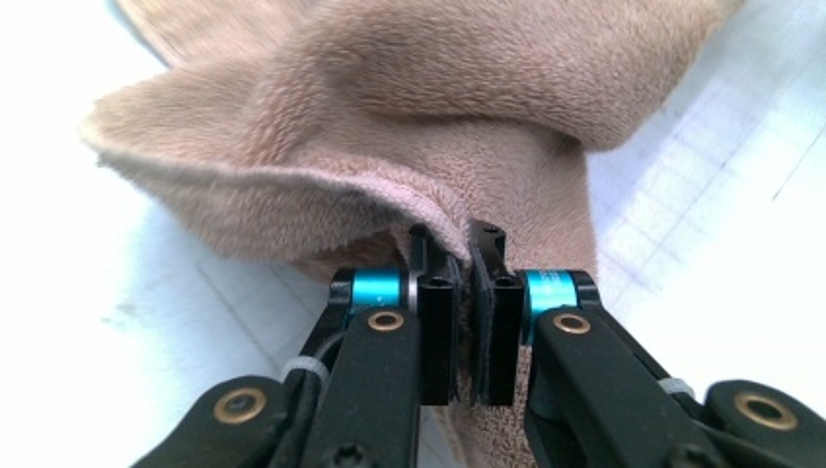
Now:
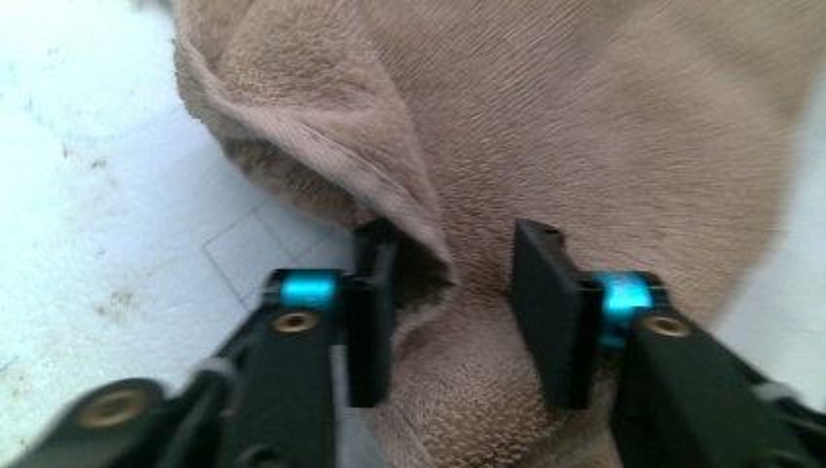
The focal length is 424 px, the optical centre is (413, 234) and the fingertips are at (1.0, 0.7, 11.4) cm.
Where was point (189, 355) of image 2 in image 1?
[187, 357]
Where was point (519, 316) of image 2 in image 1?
[470, 315]
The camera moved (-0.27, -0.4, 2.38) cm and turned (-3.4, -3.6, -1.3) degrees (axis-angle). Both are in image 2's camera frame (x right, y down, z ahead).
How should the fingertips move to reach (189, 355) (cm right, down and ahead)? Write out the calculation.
In image 1: (187, 357)
Lens distortion: small
Without the rotation = (187, 357) rotated by (3.4, 3.6, 1.3) degrees = (221, 322)
Shift in y = 322 - 355 = -33 px
Pixels from centre = 322 - 234 = 88 px
Depth = (focal length * move down - pixels from centre * move ahead) / shift = (424 * (-0.4) - 88 * 2.38) / (-33) = (-169.6 - 209.44) / (-33) = -379.04 / (-33) = 11.5 cm
Right of the camera = (x - centre x) * depth / focal length = (189 - 413) * 11.5 / 424 = -6.1 cm
Down from the camera = (y - centre y) * depth / focal length = (355 - 234) * 11.5 / 424 = 3.3 cm
From the fingertips = (right, down, depth) - fingertips = (-6.1, 3.3, 11.5) - (1.0, 0.7, 11.4) = (-7.1, 2.6, 0.1) cm
If I closed now, would that point be between the fingertips? no
